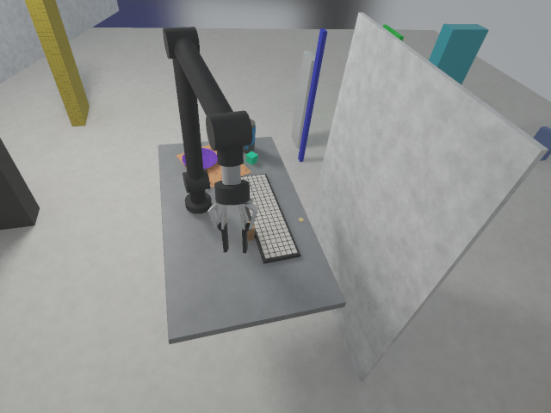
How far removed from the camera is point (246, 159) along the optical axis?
1.49m

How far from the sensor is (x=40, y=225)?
7.486 ft

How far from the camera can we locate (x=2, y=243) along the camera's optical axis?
7.083 ft

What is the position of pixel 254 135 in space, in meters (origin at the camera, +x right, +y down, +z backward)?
(-0.092, -0.311, -1.490)

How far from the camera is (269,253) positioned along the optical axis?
1136 mm

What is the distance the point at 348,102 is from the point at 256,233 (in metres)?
0.76

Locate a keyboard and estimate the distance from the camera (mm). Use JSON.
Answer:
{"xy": [269, 222], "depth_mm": 1233}

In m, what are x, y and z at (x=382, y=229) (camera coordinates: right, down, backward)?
(0.433, 0.092, -1.377)

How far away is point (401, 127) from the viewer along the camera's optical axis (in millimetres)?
1182

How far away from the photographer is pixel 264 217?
4.089 feet

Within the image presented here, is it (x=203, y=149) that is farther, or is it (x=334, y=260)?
(x=334, y=260)

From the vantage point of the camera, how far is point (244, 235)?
784 millimetres

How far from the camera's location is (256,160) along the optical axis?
148.9 cm

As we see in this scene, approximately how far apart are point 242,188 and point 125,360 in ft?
4.83

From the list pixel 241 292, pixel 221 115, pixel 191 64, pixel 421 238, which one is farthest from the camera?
pixel 421 238

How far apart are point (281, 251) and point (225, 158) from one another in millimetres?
517

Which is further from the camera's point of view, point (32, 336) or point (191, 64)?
point (32, 336)

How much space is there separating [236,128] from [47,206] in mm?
2309
